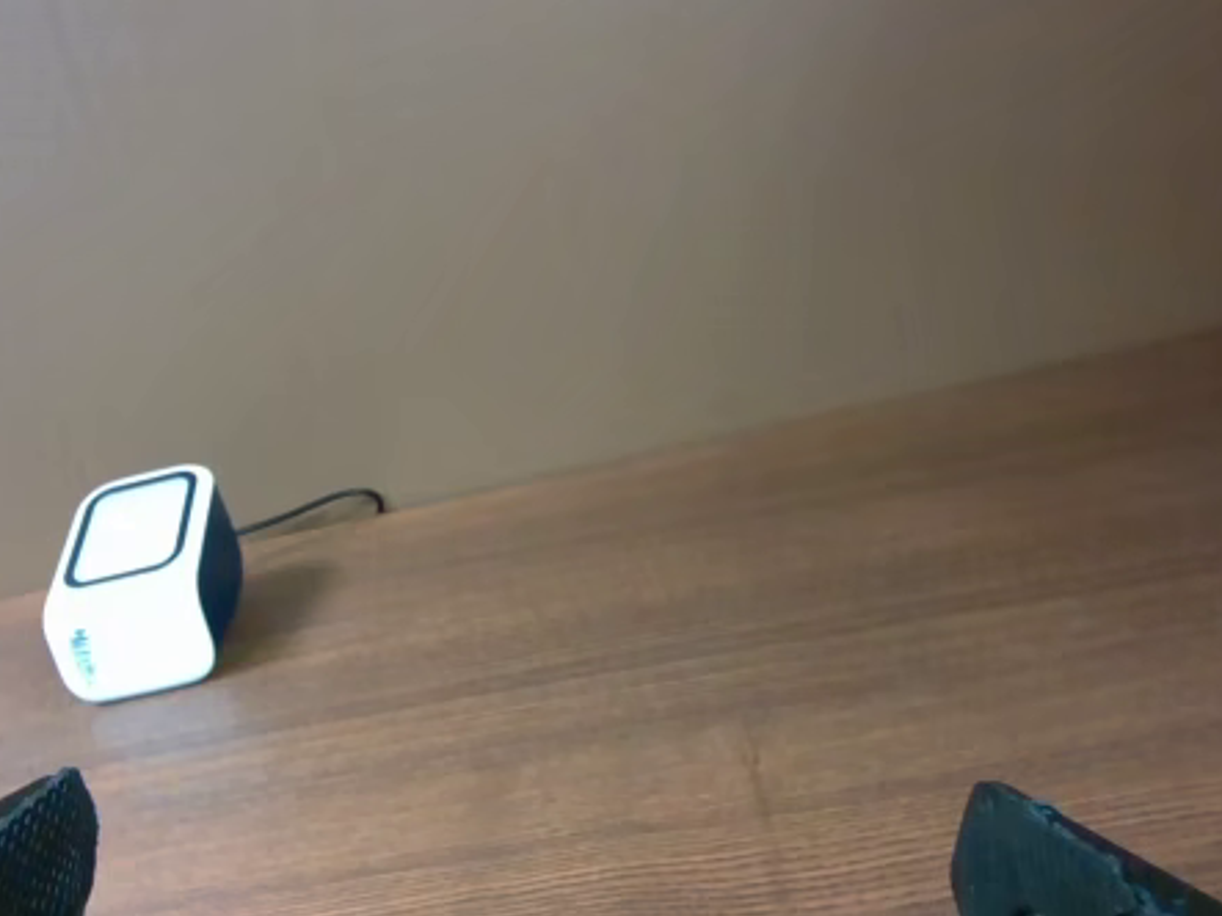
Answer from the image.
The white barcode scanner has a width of 112 millimetres.
